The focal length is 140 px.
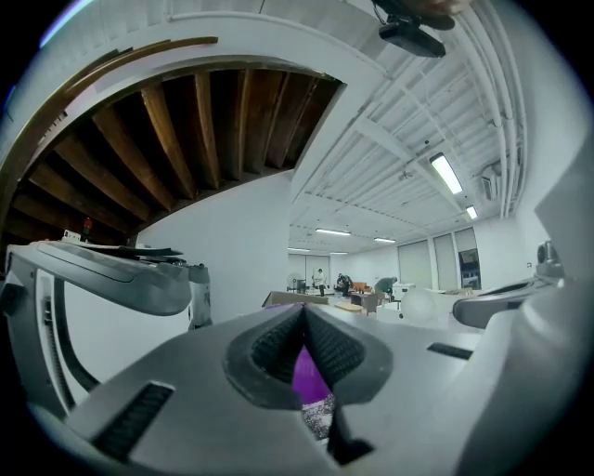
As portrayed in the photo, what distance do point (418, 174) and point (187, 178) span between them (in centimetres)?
308.6

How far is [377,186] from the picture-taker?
227.6 cm

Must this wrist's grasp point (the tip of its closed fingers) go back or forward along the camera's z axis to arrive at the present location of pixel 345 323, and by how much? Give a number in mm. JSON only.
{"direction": "back", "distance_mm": 40}

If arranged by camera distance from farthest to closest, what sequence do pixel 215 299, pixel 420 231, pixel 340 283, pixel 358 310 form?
1. pixel 340 283
2. pixel 420 231
3. pixel 358 310
4. pixel 215 299

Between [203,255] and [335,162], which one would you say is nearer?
[203,255]

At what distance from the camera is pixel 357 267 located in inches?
210.86

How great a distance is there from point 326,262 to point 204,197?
16.399 ft

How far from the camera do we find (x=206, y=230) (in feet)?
4.262

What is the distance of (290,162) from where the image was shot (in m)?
1.789

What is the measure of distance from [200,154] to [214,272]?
1.094 metres

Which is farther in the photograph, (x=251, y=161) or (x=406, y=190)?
(x=406, y=190)

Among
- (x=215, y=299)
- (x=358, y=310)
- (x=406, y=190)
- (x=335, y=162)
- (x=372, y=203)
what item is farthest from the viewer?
(x=358, y=310)

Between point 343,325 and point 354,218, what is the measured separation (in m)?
3.716

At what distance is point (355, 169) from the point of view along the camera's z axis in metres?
1.940

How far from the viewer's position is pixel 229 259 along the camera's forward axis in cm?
136.6

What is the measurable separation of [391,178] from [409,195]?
796 mm

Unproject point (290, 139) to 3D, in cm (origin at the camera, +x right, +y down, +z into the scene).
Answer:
(-9.8, -99.1, 128.0)

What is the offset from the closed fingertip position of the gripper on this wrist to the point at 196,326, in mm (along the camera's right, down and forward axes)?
(-680, 533, 578)

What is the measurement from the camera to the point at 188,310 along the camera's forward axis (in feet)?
1.227

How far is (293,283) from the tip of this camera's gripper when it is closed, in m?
5.273

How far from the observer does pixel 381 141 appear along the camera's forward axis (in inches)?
48.36

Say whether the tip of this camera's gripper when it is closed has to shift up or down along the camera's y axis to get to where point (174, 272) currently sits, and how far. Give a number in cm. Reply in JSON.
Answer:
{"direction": "down", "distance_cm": 5.6}

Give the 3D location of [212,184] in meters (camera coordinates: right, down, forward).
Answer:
(-0.924, -0.539, 1.279)

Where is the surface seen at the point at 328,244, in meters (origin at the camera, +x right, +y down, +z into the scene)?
(0.974, 0.317, 4.884)

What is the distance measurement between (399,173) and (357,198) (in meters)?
0.974

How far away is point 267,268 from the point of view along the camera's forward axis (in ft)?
5.083
